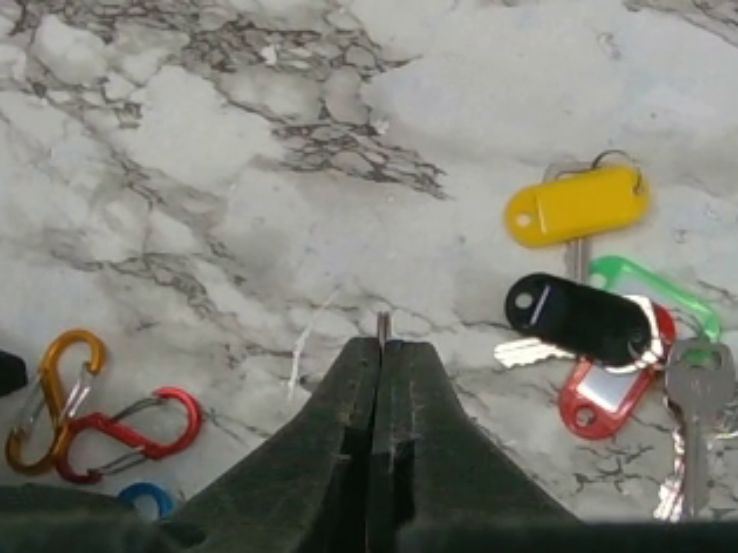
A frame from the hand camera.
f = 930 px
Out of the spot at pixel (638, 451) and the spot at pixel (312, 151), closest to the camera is the spot at pixel (638, 451).
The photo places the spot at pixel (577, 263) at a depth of 305 millimeters.
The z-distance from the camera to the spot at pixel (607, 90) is 324 millimeters.
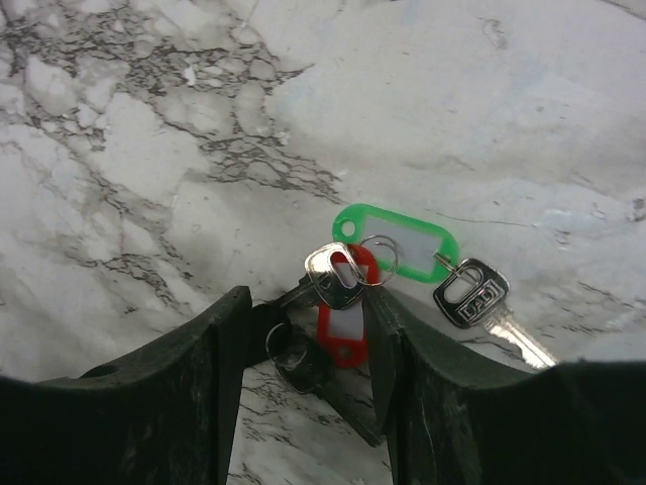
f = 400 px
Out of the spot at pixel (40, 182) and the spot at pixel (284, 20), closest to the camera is the spot at pixel (284, 20).
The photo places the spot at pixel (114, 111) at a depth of 190 millimeters.
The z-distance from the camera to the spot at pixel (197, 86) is 177 millimeters.
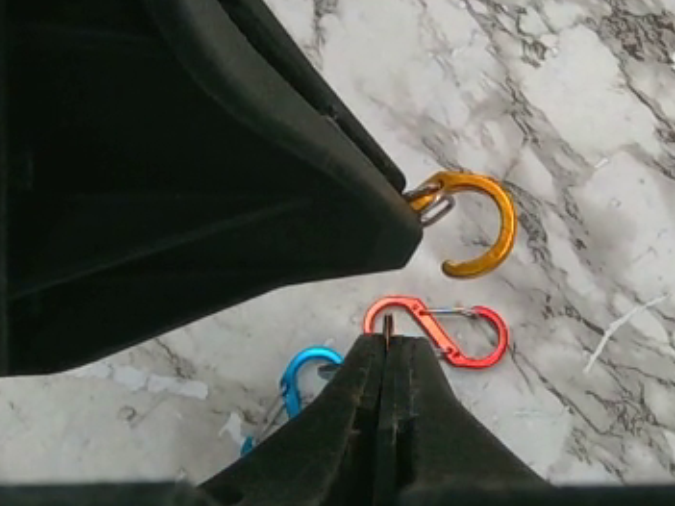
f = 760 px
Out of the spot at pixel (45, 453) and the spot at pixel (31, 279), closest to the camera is the spot at pixel (31, 279).
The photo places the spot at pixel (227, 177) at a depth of 119 millimeters.
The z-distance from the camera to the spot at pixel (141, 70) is 97 millimeters.
